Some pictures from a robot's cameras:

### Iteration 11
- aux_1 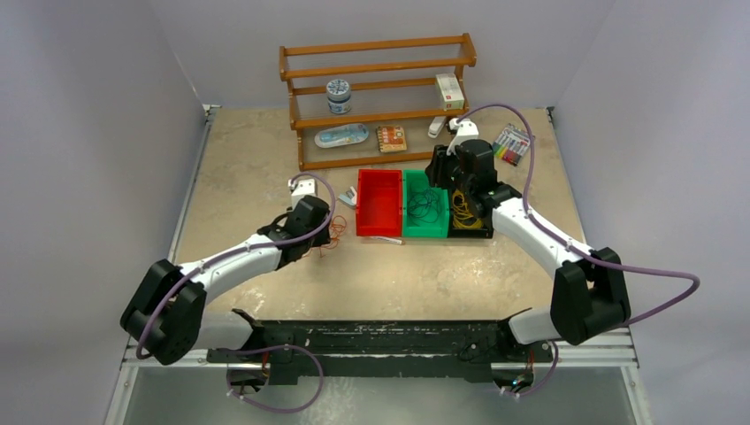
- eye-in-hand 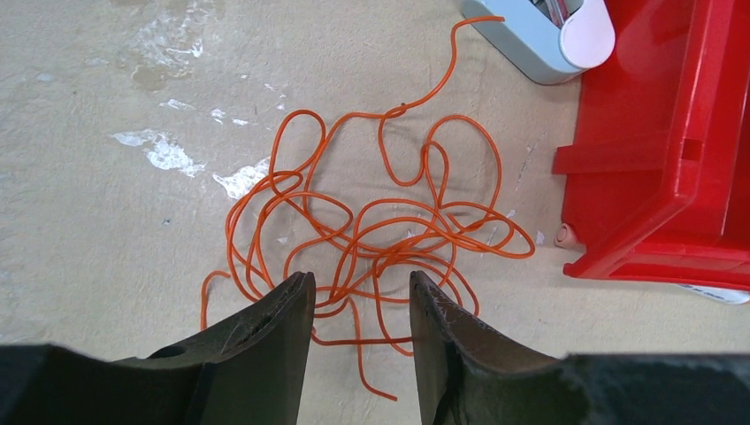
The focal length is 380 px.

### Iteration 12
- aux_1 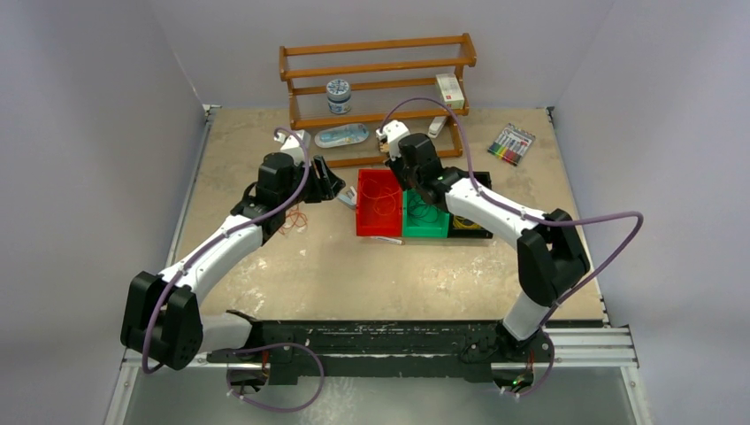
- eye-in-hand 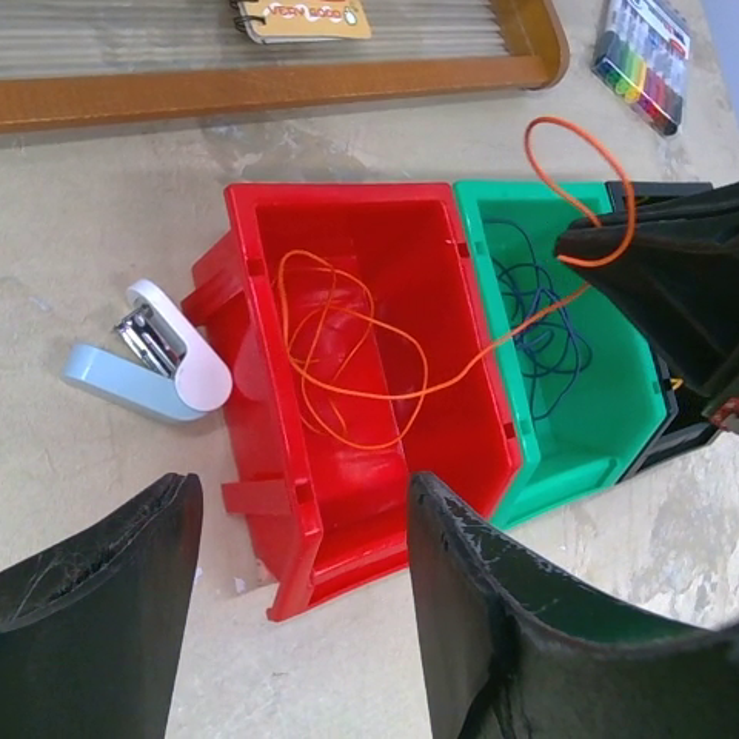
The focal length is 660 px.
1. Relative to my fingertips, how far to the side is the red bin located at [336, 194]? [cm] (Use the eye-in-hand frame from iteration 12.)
Right 0.8 centimeters.
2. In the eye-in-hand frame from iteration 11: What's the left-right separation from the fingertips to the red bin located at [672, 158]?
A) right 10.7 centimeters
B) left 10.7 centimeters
A) right 10.7 centimeters
